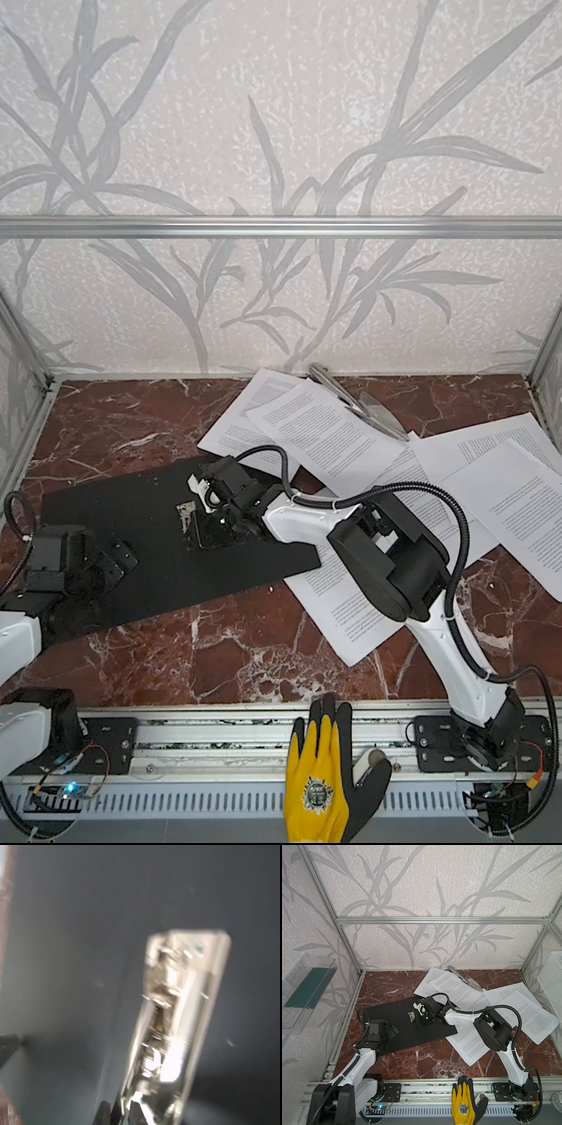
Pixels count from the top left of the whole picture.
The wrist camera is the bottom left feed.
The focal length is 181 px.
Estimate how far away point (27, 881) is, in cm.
20.9
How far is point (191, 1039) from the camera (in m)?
0.087
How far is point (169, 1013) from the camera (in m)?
0.094
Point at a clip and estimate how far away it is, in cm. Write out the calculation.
Location: (173, 1025)
Endpoints: (136, 1022), (203, 1039)
Apparent size = sqrt((203 - 136)^2 + (1039 - 1022)^2) = 69 px
True size ≈ 3.8 cm
Distance = focal length * true size / apparent size = 181 * 3.8 / 69 = 10.0 cm
